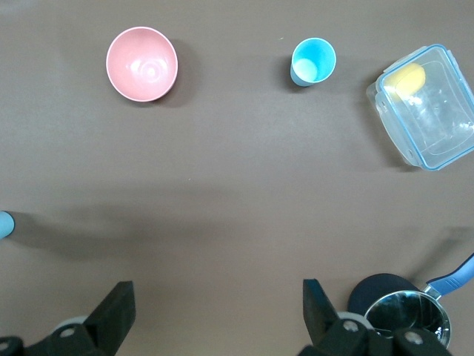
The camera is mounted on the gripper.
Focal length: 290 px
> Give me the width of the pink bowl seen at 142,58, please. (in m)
0.135m.
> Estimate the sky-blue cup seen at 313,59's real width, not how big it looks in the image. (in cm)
8.6cm.
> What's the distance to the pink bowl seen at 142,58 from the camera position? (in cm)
57.5cm.
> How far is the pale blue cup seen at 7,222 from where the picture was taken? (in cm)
60.4cm.
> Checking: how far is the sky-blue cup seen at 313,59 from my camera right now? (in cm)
56.6cm.
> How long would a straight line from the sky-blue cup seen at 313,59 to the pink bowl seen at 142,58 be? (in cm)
34.3cm.
